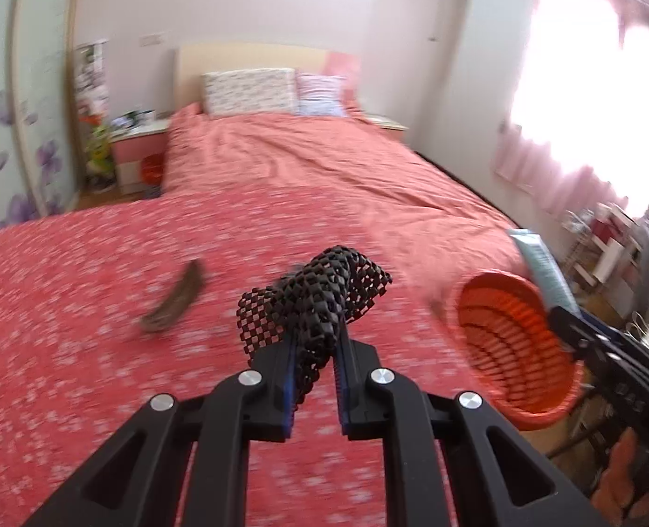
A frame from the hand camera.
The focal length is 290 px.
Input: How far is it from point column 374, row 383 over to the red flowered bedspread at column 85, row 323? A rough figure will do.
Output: Approx. 31 cm
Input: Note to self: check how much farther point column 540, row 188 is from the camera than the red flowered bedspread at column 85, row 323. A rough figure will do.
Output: Approx. 157 cm
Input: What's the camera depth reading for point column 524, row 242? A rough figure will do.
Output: Approx. 17 cm
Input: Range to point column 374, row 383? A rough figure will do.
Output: Approx. 8 cm
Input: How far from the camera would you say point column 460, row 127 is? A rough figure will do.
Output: Approx. 242 cm
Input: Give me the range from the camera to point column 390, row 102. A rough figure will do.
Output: Approx. 244 cm
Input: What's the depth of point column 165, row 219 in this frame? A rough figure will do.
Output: Approx. 37 cm
